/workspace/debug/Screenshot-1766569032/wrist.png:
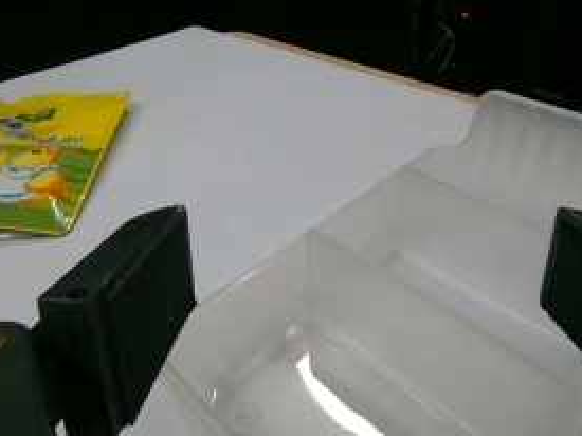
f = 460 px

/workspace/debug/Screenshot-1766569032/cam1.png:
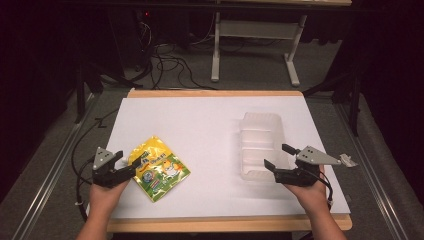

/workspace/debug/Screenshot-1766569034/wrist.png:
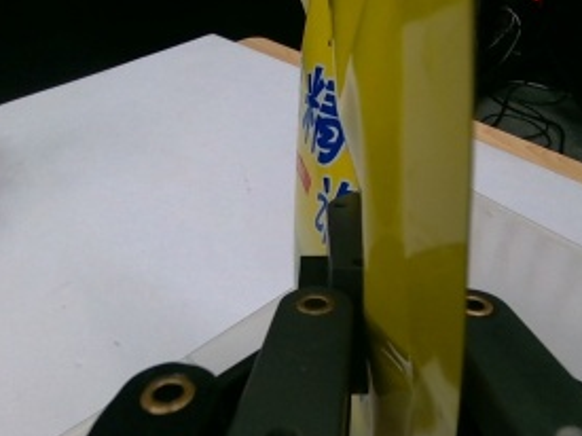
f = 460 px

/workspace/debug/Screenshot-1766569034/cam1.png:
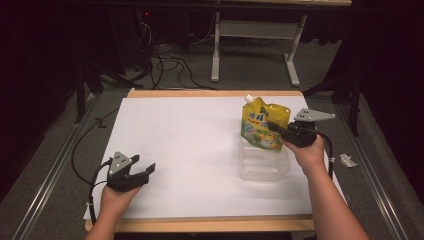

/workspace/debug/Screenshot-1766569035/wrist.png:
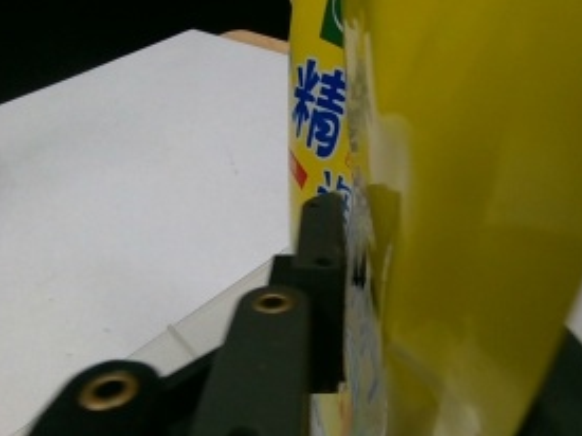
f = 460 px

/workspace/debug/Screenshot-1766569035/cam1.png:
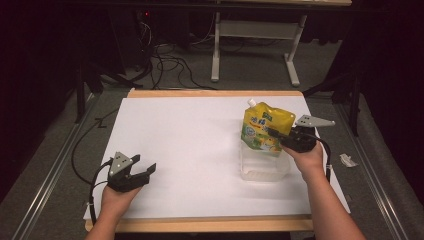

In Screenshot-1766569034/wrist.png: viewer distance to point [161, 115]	48.9 centimeters.
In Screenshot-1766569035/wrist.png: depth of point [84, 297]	29.0 centimeters.
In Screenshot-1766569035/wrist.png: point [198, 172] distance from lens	37.5 centimeters.
